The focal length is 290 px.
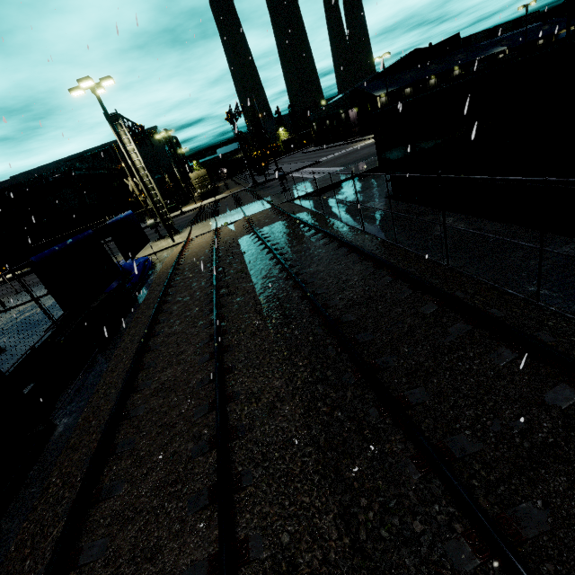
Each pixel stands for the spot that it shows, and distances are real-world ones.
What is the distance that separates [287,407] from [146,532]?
2.30m

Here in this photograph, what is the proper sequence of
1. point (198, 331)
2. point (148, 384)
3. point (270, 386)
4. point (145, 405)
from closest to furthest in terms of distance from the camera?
1. point (270, 386)
2. point (145, 405)
3. point (148, 384)
4. point (198, 331)

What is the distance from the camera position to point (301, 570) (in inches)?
109

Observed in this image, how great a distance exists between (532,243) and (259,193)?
27.0 m

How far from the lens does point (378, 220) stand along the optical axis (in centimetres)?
1131

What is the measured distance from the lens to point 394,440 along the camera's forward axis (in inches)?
138

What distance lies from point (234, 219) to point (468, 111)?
15389 millimetres

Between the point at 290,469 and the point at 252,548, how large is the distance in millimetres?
890

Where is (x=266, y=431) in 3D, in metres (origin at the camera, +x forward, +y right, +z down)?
(4.25, -0.31, 2.13)

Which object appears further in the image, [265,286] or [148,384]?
[265,286]

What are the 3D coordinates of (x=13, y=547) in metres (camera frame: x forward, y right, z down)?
(4.02, -3.83, 3.64)

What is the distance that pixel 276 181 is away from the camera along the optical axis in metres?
36.7

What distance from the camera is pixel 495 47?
160 ft

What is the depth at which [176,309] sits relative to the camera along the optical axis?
30.9ft

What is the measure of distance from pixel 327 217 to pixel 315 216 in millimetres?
807

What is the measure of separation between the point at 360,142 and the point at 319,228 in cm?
4413

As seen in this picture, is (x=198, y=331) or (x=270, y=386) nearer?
(x=270, y=386)

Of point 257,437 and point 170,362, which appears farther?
point 170,362

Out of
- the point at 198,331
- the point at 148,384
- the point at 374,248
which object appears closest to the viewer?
the point at 148,384

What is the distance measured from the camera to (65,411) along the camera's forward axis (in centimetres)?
666

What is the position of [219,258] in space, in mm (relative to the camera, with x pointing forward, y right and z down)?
(13031, -3075, -1323)

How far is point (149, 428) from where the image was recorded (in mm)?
5062

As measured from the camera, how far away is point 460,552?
2.49 metres
